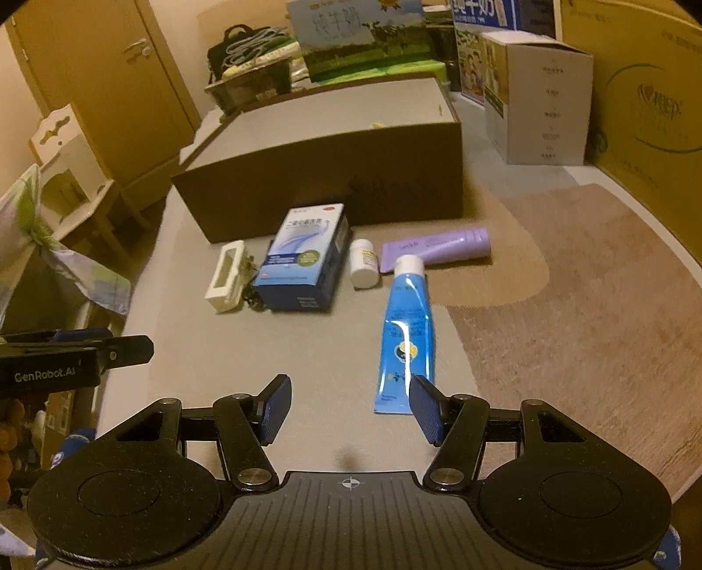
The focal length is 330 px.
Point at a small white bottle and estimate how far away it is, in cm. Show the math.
Pixel: (363, 262)
Opposite edges: (349, 265), (378, 262)
Apparent size = sqrt((378 - 349)^2 + (265 - 262)^2) = 29 px
Physical size: about 2.8 cm
Distance from the camera = focal length * physical size / apparent size = 330 * 2.8 / 29 = 31.9 cm
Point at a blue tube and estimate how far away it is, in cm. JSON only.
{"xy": [405, 333], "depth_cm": 26.3}
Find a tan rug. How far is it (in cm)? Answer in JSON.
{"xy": [592, 329], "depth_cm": 23.0}
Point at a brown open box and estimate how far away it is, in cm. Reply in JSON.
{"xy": [333, 184], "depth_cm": 33.7}
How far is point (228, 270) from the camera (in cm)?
35.5
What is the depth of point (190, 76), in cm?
133.1
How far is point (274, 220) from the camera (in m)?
0.387
